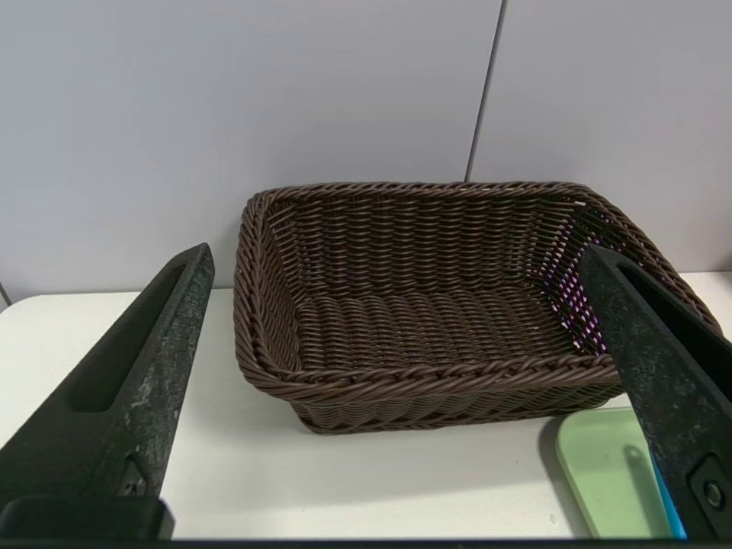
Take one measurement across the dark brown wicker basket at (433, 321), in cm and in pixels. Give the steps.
Physical span ≈ 19.1 cm
Edges: (469, 182), (482, 422)
Span in pixels = √((482 - 469)² + (422 - 182)²) = 240 px
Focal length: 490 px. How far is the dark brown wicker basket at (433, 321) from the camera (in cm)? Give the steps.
Distance = focal length · physical span / span in pixels = 490 · 19.1 / 240 = 39.0 cm
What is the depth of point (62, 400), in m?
0.073
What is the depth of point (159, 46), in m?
0.330
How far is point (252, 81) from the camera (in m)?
0.350
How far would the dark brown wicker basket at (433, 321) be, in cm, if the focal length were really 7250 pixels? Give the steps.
Distance = focal length · physical span / span in pixels = 7250 · 19.1 / 240 = 577.0 cm
